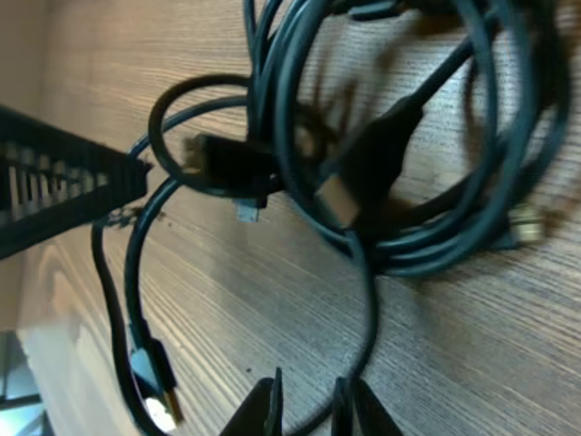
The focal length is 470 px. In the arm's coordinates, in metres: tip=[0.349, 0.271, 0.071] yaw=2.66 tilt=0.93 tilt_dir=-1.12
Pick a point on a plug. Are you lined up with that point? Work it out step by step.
Plug: pixel (365, 169)
Spot straight below the gripper: (502, 350)
Offset right in the image ≈ -0.035 m
Offset up in the image ≈ 0.058 m
Image right, in the arm's axes = (cos(yaw), sin(yaw)) = (cos(2.66), sin(2.66)) = (-0.886, 0.463)
Image up, in the arm's axes = (-sin(yaw), cos(yaw)) = (-0.463, -0.886)
Move = offset right × image right + offset up × image up = -0.035 × (-0.886, 0.463) + 0.058 × (-0.463, -0.886) = (0.004, -0.068) m
New position = tip + move = (0.349, 0.271) + (0.004, -0.068) = (0.353, 0.203) m
Distance to move = √(0.004² + (-0.068)²) = 0.068 m
Lined up (within 0.02 m)? 0.068 ≥ 0.02, so no
